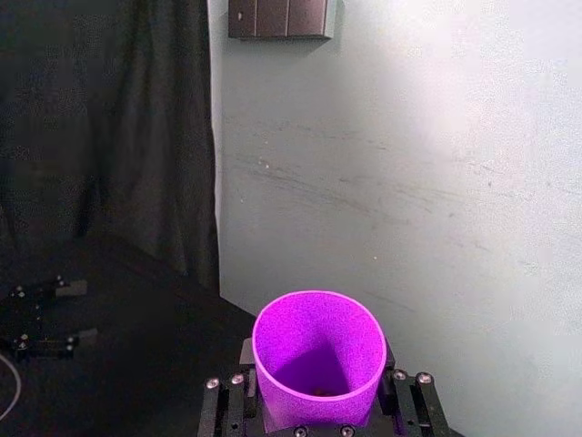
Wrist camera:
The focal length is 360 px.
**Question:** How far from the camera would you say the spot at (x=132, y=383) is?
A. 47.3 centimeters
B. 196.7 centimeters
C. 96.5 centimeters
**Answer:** A

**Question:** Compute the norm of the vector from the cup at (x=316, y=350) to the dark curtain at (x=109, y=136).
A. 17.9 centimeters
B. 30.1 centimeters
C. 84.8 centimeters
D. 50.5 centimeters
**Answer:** C

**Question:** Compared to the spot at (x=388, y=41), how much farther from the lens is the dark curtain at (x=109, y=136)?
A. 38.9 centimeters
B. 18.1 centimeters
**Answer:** B

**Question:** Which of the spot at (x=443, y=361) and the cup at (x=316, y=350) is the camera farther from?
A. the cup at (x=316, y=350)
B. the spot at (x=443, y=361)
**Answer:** B

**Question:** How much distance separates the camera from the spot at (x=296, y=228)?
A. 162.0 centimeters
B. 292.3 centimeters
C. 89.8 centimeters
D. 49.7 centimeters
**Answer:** C

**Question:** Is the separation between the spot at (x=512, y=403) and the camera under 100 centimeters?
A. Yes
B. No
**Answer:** A

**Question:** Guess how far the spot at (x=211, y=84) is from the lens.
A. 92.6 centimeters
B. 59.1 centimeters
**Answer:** A

